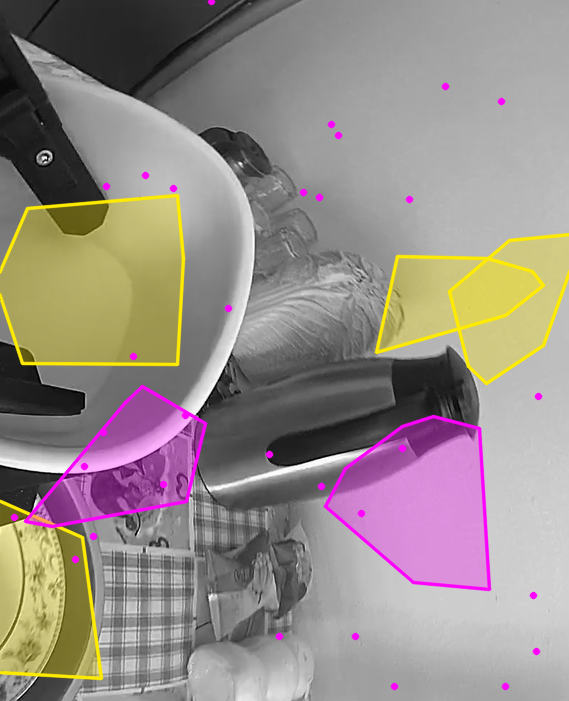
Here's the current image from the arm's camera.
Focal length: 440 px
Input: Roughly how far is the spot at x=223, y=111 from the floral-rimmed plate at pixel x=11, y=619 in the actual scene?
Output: About 123.8 centimetres.
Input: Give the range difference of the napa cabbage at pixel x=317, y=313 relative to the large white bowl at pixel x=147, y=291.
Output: Just about 30.7 centimetres.
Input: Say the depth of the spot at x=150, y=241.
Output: Its depth is about 13.8 centimetres.
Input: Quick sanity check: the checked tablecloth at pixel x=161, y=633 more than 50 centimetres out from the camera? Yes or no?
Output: No.
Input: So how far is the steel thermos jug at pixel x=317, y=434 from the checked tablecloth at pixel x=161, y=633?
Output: ~22.1 centimetres
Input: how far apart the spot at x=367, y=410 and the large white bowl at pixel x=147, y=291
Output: Looks like 26.1 centimetres.
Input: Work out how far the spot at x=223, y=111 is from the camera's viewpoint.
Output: Around 109.8 centimetres.
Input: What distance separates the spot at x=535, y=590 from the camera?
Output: Depth: 37.1 centimetres.
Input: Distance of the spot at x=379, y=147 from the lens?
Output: 72.4 centimetres, roughly.
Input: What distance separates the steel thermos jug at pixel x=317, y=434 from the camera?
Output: 32.0 centimetres or so.
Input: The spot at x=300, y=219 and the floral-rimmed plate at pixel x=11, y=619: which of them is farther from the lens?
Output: I think the spot at x=300, y=219.
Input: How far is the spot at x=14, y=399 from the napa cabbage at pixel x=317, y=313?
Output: 38.6 centimetres or so.
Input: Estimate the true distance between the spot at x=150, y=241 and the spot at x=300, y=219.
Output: It's about 56.4 centimetres.
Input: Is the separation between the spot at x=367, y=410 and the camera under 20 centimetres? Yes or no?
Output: No.
